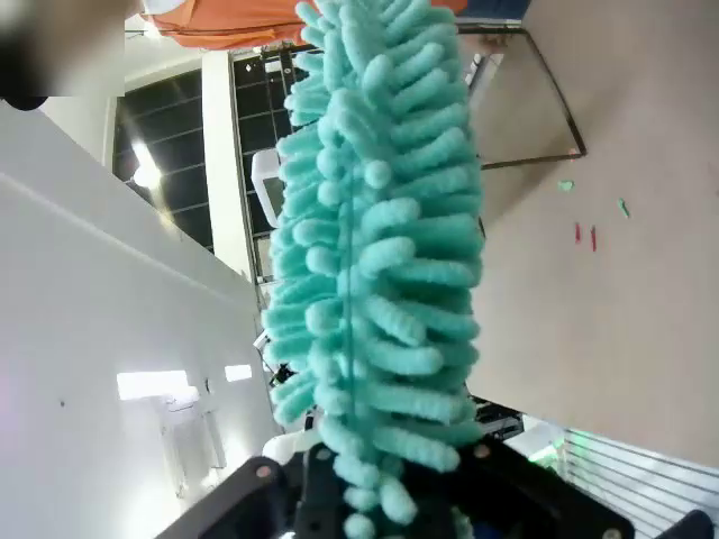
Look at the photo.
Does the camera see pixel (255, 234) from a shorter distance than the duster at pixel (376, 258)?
No.
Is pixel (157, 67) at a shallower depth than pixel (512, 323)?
No.
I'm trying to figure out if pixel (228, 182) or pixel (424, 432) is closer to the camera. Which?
Pixel (424, 432).
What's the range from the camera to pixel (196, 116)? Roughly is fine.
19 ft.
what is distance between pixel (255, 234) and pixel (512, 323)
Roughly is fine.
18 ft.
